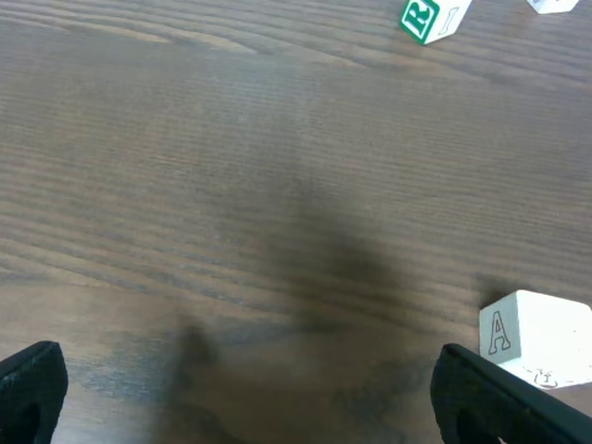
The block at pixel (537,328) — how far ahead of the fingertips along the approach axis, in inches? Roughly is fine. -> 2
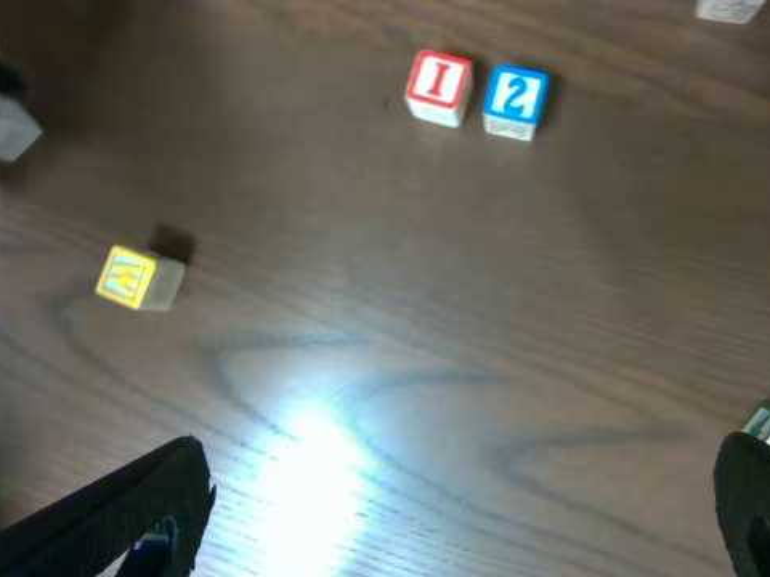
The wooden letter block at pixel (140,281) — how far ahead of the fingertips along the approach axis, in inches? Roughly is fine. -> 8
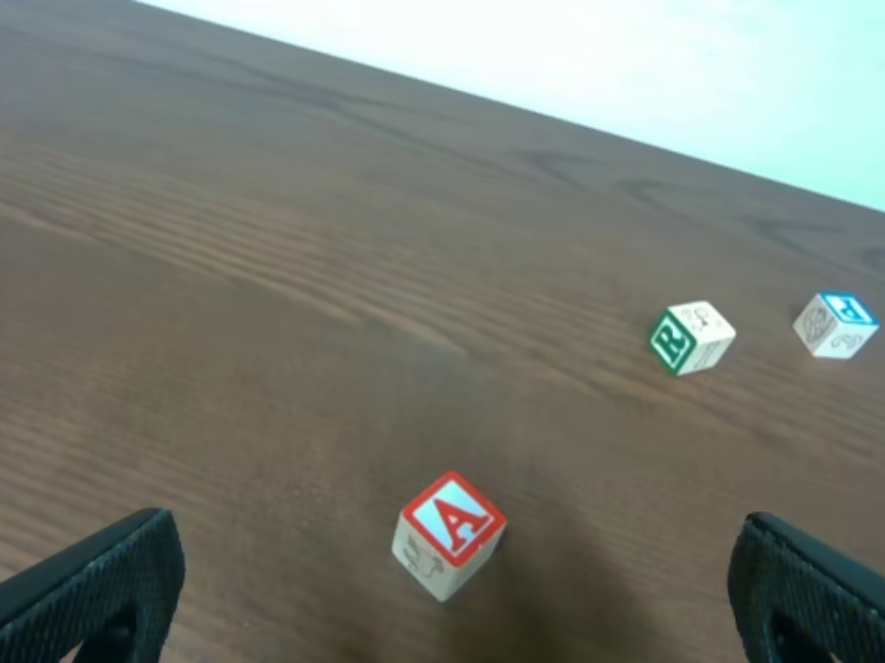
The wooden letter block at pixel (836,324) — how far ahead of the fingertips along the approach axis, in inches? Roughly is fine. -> 10
